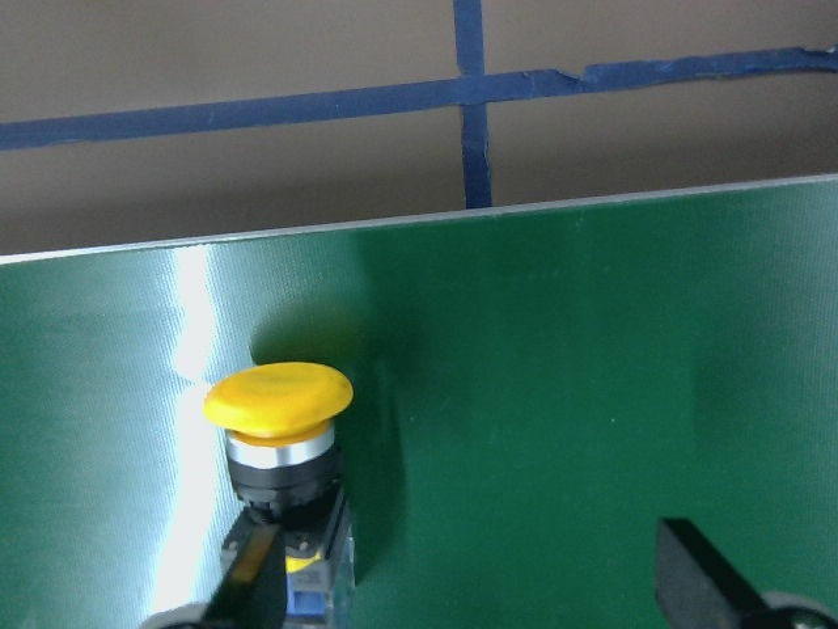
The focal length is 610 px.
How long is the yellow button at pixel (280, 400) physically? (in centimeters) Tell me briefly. Roughly 3.8 cm at its longest.
